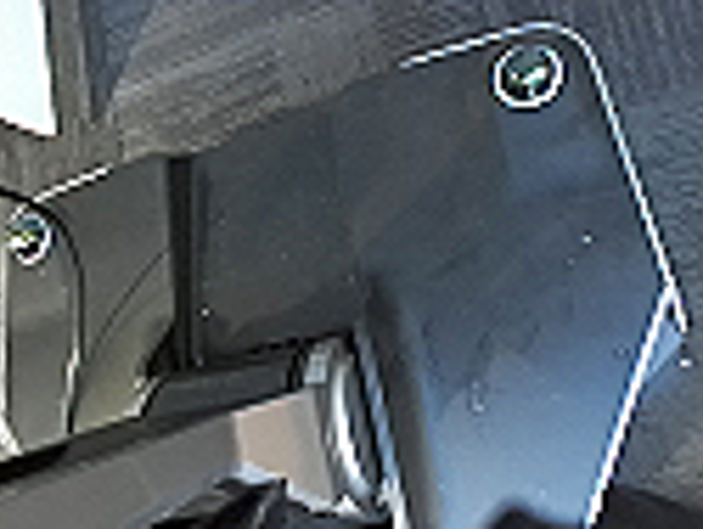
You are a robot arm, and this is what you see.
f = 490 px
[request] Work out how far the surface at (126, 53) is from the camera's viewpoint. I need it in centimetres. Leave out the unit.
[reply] 90
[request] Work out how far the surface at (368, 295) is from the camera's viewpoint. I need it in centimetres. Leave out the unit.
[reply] 43
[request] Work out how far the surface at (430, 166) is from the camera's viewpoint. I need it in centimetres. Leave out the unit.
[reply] 44
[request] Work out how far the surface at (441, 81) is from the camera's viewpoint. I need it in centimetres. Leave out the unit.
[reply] 45
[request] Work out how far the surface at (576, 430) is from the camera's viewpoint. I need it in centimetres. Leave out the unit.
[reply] 36
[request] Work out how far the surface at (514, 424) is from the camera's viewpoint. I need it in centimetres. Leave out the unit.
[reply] 37
